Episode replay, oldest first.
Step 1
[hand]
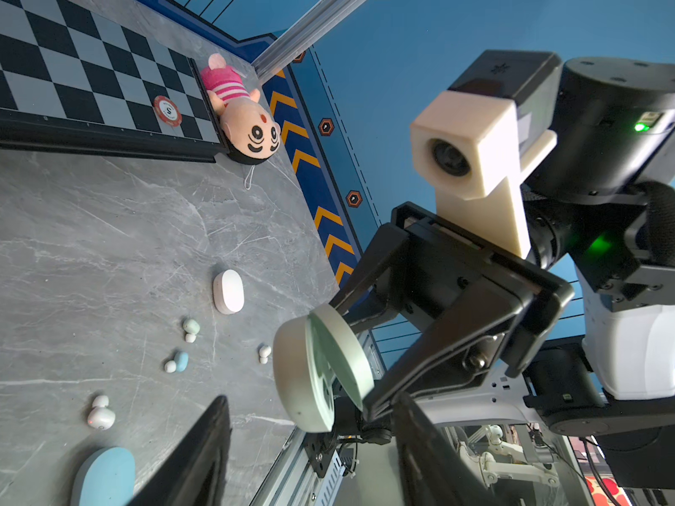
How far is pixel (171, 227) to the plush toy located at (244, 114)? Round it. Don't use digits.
twenty-three centimetres

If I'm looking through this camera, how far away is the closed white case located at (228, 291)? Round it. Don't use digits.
forty centimetres

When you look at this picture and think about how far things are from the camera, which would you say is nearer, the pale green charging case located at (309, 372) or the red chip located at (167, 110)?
the pale green charging case

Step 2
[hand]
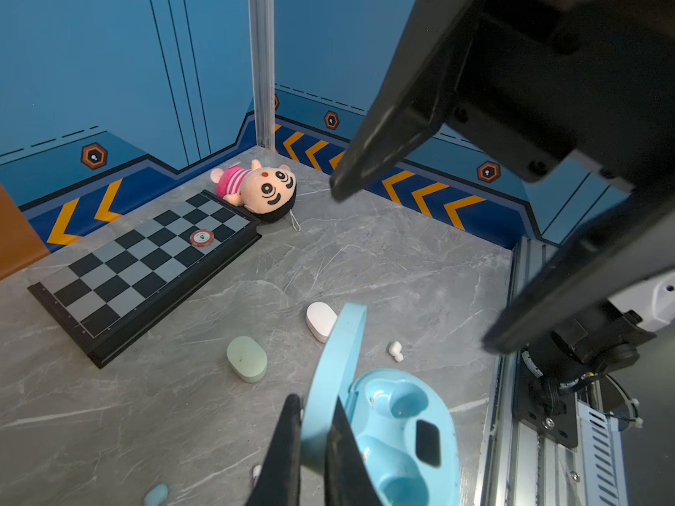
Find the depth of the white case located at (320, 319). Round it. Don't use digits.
forty-two centimetres

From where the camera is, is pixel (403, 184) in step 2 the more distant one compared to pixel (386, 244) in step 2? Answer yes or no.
yes

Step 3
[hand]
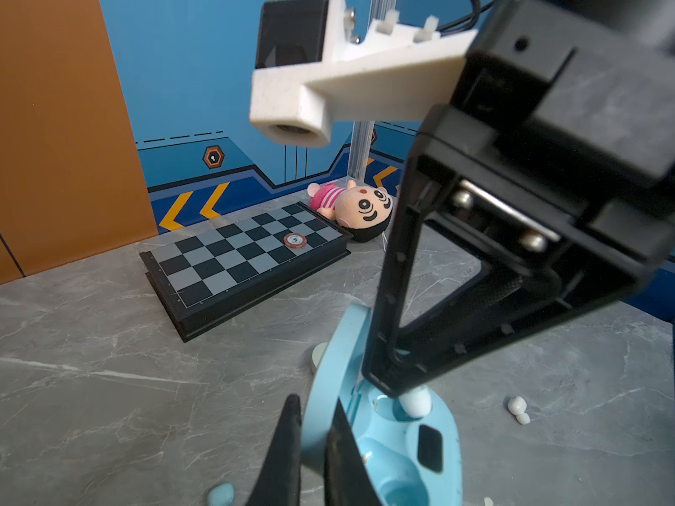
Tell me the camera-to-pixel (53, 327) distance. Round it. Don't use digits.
thirty-three centimetres

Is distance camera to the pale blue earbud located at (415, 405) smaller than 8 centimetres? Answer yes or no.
no

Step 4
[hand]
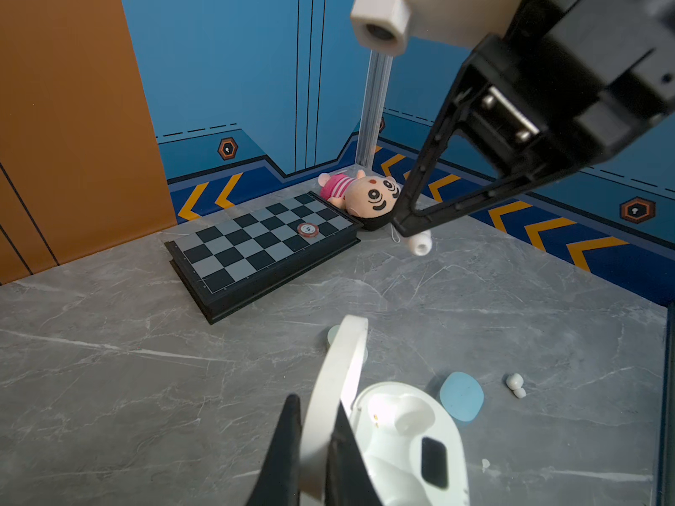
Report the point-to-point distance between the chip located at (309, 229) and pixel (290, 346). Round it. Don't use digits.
twenty-one centimetres

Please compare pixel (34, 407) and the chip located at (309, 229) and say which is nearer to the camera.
pixel (34, 407)

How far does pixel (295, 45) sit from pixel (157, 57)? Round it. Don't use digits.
twenty-eight centimetres

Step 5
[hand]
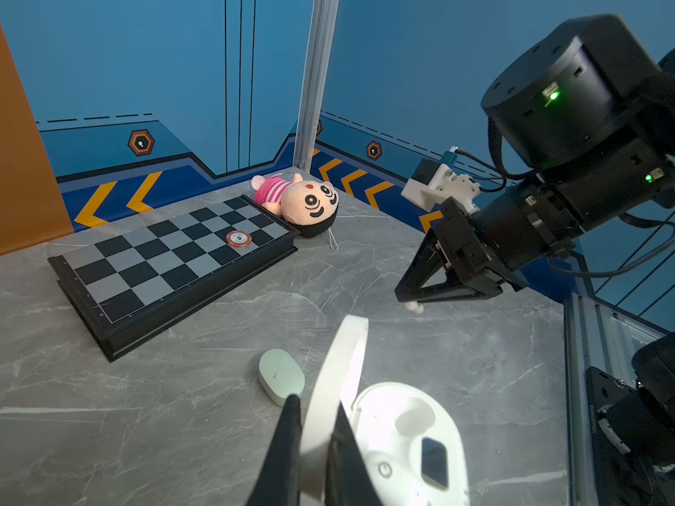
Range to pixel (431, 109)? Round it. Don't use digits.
sixty-five centimetres

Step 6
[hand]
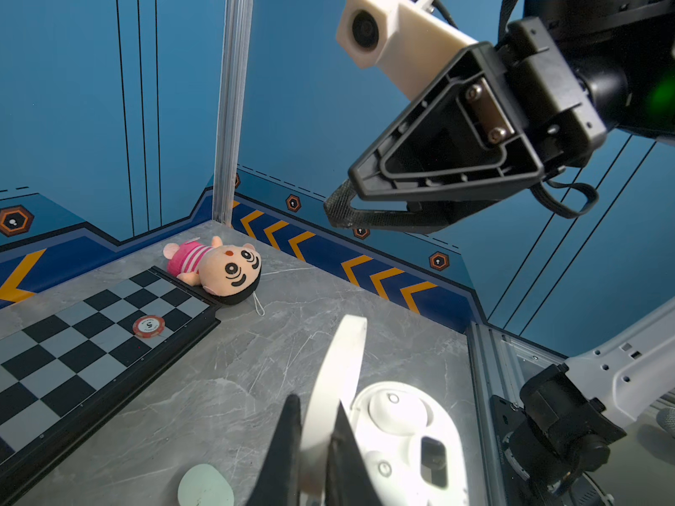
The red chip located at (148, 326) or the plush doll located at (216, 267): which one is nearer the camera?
the red chip

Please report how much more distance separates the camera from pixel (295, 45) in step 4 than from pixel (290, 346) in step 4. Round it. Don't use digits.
twenty-one centimetres

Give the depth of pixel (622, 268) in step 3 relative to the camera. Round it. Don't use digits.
eight centimetres

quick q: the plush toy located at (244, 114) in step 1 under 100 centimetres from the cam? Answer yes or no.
yes

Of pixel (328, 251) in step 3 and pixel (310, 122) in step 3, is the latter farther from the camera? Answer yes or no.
no

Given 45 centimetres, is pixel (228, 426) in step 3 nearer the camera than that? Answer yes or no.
yes

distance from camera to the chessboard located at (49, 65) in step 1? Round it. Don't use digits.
twenty-five centimetres

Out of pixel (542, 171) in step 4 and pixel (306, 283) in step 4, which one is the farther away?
pixel (306, 283) in step 4

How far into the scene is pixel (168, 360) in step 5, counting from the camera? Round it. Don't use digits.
thirty-one centimetres

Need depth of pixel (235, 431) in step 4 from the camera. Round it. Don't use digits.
twenty-nine centimetres

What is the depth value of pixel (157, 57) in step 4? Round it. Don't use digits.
forty-two centimetres

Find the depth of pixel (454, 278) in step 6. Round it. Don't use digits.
seventy centimetres

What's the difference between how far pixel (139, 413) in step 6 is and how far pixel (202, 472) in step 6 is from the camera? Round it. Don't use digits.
five centimetres

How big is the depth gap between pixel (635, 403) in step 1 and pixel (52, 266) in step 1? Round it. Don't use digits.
nine centimetres

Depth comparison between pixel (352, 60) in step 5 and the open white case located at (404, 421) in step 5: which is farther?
pixel (352, 60) in step 5

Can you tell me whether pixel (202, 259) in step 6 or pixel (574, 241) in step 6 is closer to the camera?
pixel (202, 259) in step 6

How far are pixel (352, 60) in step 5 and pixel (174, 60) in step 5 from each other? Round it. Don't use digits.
forty-two centimetres

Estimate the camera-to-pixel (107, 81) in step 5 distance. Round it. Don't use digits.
forty centimetres

